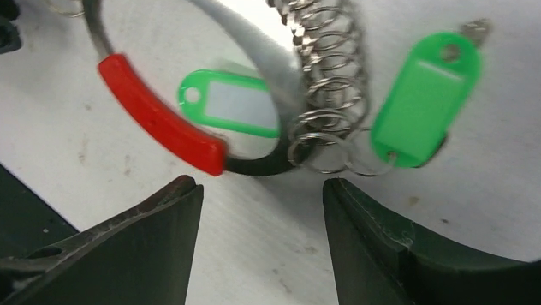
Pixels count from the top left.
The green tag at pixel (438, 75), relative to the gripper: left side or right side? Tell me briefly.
Looks like right.
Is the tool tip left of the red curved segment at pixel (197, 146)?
nope
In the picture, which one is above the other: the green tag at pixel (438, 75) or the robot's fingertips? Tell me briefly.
In the picture, the green tag at pixel (438, 75) is above the robot's fingertips.
